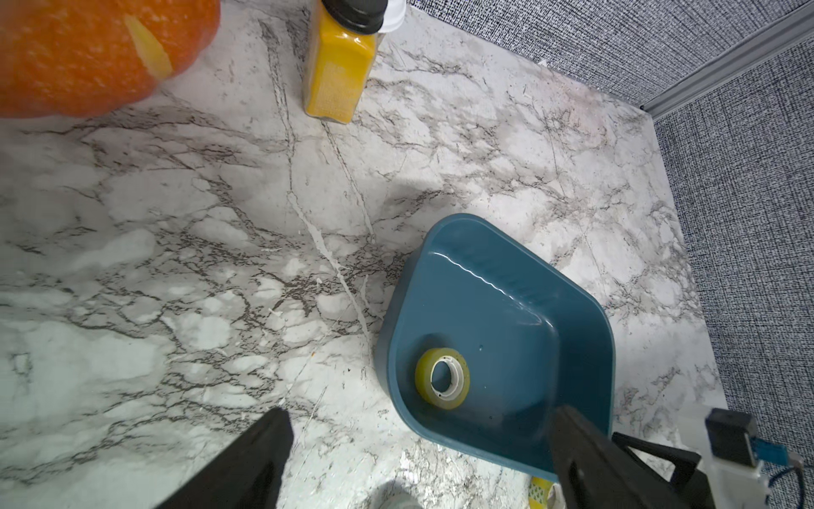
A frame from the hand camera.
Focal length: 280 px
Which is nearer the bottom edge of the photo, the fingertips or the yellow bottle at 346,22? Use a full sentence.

The fingertips are nearer the bottom of the photo than the yellow bottle at 346,22.

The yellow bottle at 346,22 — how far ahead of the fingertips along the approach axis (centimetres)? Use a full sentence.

The approach depth from the fingertips to the yellow bottle at 346,22 is about 15.8 centimetres.

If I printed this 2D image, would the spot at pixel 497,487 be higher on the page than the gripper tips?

No.

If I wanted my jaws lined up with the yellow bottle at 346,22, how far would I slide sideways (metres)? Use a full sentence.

The left/right gap between the gripper fingers and the yellow bottle at 346,22 measures 0.043 metres left.

